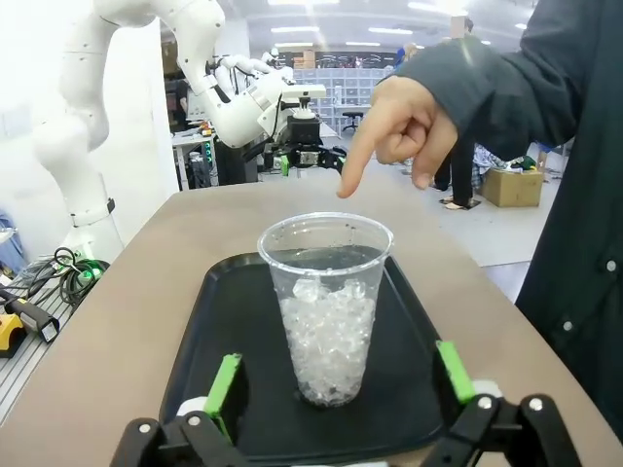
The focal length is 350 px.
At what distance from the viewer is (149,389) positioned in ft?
0.986

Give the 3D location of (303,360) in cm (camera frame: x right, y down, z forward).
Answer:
(-0.7, 8.7, 25.3)

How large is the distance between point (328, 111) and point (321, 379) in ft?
19.381

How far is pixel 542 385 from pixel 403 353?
148 millimetres

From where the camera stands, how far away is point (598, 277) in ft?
0.995

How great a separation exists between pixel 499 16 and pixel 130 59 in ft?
17.014

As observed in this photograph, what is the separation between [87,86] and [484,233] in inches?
111.85

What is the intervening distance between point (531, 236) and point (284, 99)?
279.7 centimetres

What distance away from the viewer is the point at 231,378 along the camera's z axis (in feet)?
0.382

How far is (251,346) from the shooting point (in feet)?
1.162

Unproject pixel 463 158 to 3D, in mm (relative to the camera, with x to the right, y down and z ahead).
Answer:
(1392, -796, 2931)

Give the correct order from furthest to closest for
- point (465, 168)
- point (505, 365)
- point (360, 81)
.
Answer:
1. point (360, 81)
2. point (465, 168)
3. point (505, 365)

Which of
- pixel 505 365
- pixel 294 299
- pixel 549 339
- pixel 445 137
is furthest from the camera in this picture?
pixel 549 339

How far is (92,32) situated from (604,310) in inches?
37.42

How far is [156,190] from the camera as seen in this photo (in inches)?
66.33

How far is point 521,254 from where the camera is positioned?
2.325 meters

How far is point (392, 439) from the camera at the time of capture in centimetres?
24.3

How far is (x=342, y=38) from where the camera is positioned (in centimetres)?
511.9

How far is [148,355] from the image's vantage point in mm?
345

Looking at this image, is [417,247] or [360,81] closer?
[417,247]

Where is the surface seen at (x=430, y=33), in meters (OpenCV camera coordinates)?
(2.097, -3.739, 5.142)

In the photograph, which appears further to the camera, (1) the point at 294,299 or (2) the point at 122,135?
(2) the point at 122,135

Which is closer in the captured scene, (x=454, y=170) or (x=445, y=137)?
(x=445, y=137)
